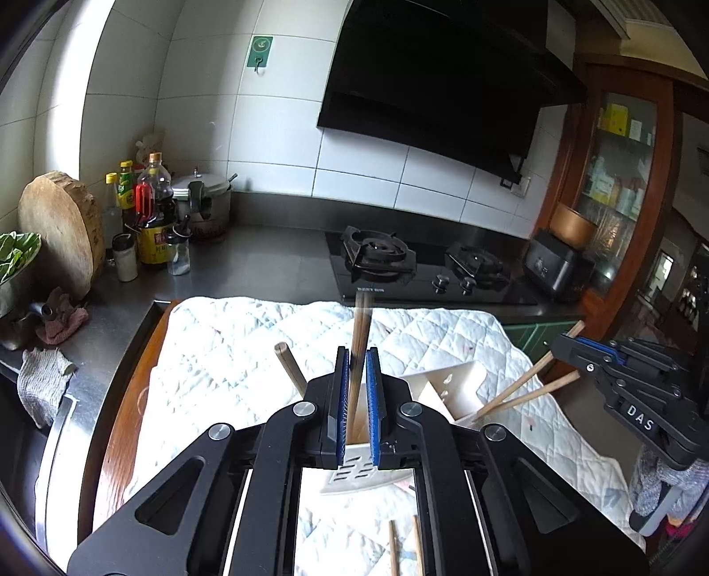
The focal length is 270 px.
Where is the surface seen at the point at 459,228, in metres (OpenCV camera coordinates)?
(0.449, -0.257, 1.131)

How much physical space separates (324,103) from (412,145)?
0.339 m

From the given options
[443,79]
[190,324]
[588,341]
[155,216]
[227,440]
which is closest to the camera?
[227,440]

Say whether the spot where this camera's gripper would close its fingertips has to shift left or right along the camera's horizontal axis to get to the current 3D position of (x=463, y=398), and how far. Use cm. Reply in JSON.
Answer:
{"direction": "right", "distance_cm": 12.6}

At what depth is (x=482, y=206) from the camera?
112.2 cm

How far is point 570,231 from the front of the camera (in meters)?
0.836

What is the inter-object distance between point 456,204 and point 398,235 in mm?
303

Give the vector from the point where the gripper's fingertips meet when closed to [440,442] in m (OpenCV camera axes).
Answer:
(0.022, 0.006, -0.070)

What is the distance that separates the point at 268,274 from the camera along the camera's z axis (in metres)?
0.662

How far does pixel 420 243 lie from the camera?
112.0 centimetres

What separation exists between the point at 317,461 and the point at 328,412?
0.017 meters

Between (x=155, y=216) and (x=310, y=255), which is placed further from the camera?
(x=310, y=255)

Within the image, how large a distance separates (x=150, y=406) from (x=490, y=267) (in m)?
1.035

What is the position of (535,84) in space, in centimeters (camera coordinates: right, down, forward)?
(68.5, -78.1, 66.3)

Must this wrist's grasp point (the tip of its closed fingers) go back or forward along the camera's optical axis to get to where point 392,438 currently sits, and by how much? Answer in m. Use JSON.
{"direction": "back", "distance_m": 0.062}

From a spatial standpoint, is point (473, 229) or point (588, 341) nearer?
point (588, 341)

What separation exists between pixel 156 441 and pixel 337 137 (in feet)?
3.191

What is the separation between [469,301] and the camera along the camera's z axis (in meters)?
0.770

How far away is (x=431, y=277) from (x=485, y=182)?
23.10 inches

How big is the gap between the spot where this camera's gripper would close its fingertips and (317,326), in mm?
376

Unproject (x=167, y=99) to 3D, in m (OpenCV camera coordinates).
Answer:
(-0.676, -0.665, 0.616)

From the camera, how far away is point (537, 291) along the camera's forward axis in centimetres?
94.8

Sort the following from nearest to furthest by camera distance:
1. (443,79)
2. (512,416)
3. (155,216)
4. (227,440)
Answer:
(227,440) < (512,416) < (155,216) < (443,79)

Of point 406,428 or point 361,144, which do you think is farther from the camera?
point 361,144

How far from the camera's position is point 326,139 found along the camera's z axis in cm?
85.9

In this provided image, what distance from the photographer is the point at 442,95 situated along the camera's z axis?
2.467 feet

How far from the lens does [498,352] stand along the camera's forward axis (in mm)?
531
